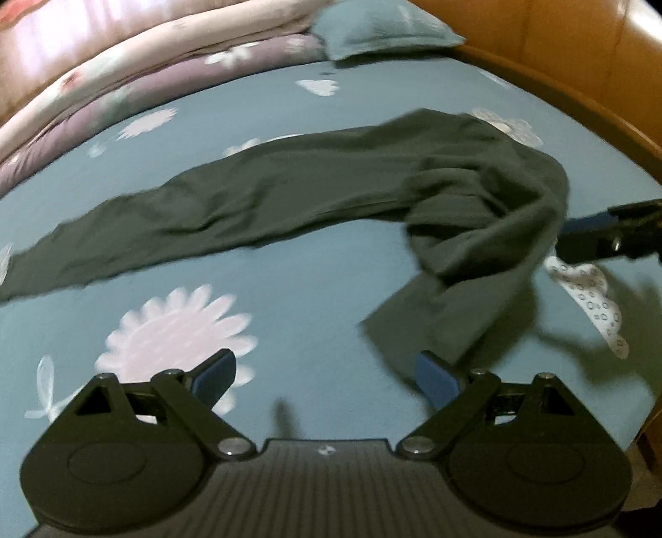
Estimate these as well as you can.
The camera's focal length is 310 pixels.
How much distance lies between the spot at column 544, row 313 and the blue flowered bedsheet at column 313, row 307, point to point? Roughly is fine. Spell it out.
two hundred seven millimetres
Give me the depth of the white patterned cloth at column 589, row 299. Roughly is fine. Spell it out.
two hundred thirty-five millimetres
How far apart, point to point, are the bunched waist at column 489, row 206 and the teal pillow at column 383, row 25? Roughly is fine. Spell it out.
seven hundred thirty-six millimetres
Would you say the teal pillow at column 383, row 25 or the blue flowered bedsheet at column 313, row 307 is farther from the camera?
the teal pillow
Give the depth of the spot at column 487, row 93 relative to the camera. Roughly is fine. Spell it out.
five hundred sixty-nine millimetres
